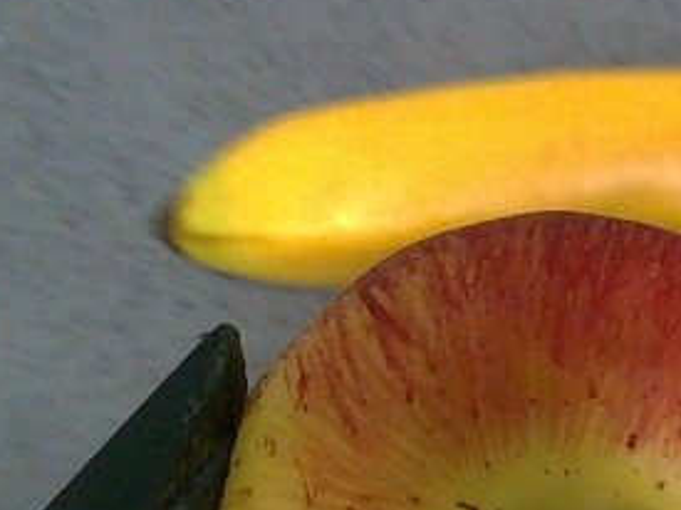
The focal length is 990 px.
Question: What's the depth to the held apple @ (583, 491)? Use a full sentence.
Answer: The held apple @ (583, 491) sits 7.7 centimeters from the camera.

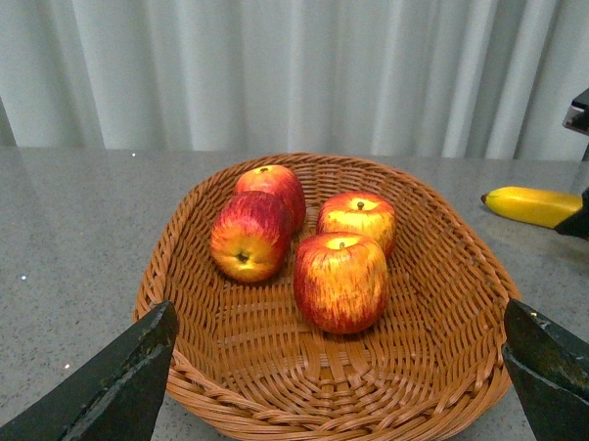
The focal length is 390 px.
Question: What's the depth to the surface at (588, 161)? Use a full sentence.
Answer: The surface at (588, 161) sits 63.9 centimeters from the camera.

